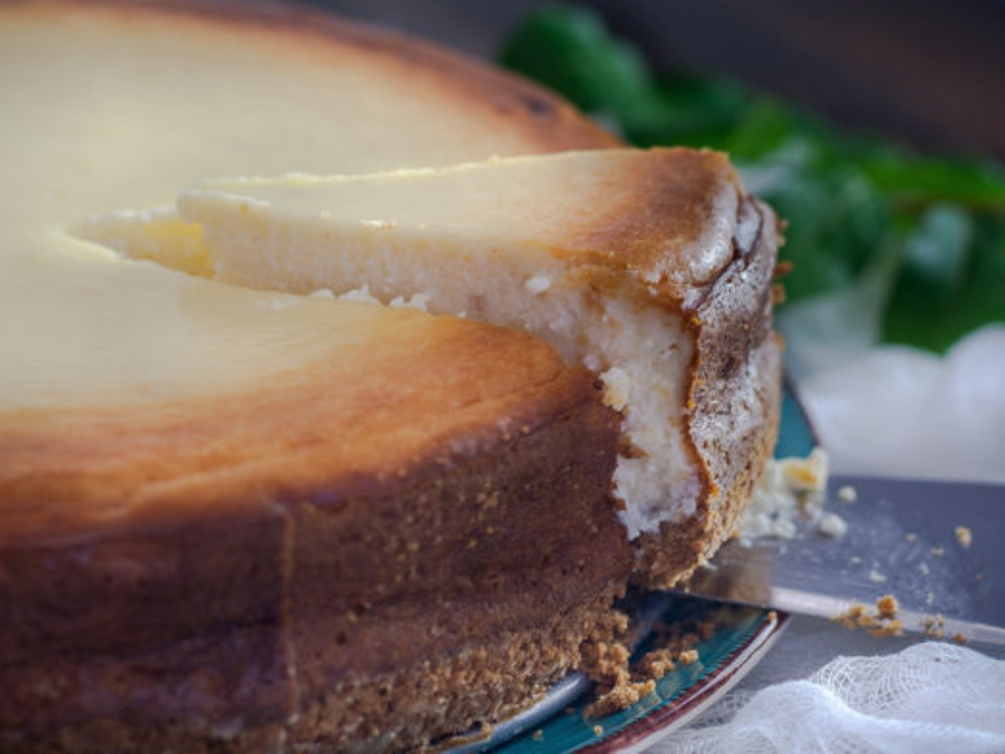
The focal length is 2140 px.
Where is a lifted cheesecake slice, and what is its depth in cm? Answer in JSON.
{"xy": [557, 282], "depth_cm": 32.3}
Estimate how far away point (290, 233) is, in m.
0.335
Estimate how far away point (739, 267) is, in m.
0.332
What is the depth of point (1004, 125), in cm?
56.9
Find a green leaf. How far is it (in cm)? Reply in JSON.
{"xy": [580, 62], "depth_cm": 51.1}
